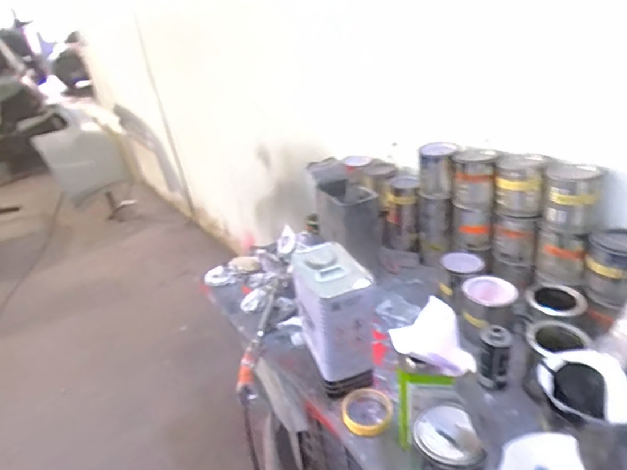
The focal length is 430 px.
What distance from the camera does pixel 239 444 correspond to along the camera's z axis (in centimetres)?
160.0

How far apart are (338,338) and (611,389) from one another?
1.369 ft

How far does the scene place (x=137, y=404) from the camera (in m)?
1.899

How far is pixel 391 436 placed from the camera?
2.462 feet

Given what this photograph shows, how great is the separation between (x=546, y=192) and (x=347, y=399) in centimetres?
57.5

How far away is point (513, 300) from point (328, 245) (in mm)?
391

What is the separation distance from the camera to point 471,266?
100.2cm

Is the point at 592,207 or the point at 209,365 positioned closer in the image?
the point at 592,207

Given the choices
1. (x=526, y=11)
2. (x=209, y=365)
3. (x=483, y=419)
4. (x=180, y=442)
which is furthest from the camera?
(x=209, y=365)

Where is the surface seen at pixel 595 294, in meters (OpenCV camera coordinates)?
(0.555, 0.117, 0.846)

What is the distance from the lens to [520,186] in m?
0.913

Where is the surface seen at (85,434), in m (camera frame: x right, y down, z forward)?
(-0.969, 0.848, 1.826)

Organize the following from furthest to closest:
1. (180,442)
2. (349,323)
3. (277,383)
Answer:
1. (180,442)
2. (277,383)
3. (349,323)

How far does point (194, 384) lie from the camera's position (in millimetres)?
1857

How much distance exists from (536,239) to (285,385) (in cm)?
63.2

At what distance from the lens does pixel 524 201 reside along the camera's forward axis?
916 millimetres

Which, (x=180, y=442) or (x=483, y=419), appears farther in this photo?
(x=180, y=442)

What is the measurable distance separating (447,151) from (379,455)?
2.217 feet

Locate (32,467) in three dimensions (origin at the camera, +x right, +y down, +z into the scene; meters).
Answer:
(-1.114, 0.920, 1.701)

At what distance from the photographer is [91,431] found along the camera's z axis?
72.00 inches

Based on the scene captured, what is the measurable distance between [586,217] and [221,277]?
2.922 ft

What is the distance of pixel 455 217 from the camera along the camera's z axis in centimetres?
106.7

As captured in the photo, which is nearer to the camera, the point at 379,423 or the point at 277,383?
the point at 379,423
